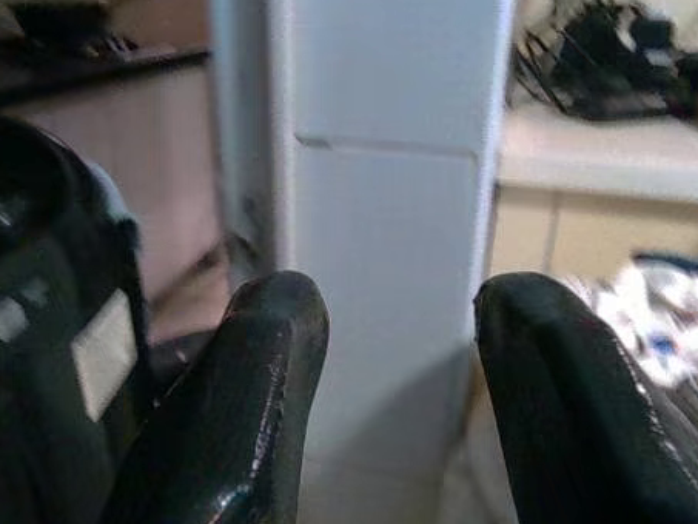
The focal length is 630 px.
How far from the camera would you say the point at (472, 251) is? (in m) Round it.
About 0.42 meters.
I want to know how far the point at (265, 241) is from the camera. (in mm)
About 447 millimeters.
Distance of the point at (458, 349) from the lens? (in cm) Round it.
About 46 centimeters.
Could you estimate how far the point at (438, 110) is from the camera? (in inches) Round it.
About 15 inches.
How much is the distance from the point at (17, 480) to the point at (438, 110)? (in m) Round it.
About 0.30 meters.
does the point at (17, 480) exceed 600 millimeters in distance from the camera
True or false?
False.
